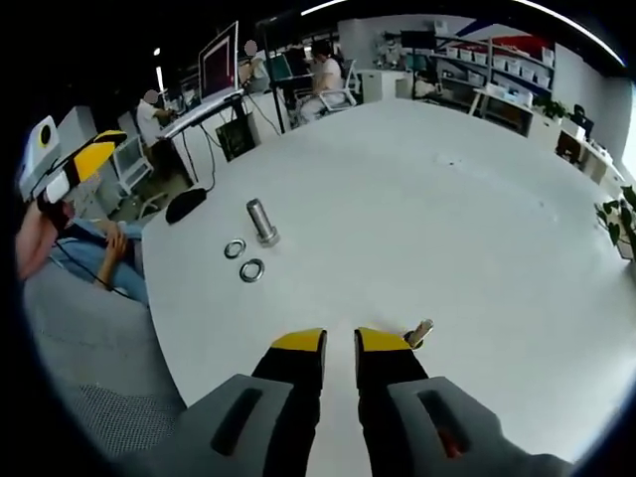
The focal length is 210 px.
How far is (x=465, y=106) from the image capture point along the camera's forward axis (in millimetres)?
3374

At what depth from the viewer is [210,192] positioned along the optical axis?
39.3 centimetres

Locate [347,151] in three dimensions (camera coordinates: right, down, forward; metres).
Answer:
(0.027, -0.180, 0.425)

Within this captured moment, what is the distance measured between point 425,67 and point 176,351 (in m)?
4.08

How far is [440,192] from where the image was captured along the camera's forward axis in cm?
30.0

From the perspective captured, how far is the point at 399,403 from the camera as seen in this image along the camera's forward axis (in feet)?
0.15

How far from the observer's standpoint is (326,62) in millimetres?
1466

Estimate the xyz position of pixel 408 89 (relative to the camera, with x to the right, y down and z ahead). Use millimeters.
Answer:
(1328, -2614, 2932)

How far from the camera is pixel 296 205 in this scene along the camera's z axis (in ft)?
1.03

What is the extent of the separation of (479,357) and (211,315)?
28.6 cm

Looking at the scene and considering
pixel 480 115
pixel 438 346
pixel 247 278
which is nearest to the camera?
pixel 438 346

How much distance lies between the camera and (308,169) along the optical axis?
0.39 meters

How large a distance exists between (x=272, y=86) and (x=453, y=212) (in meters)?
1.80

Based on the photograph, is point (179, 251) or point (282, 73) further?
point (282, 73)

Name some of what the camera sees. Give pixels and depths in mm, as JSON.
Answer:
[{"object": "table", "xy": [447, 229], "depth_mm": 247}, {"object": "shiny cylinder", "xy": [262, 221], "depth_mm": 239}, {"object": "slim metal pin", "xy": [418, 333], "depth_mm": 130}]

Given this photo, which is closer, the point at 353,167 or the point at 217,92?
the point at 353,167

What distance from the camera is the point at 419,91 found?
2993 millimetres

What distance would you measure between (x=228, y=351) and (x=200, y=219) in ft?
0.85
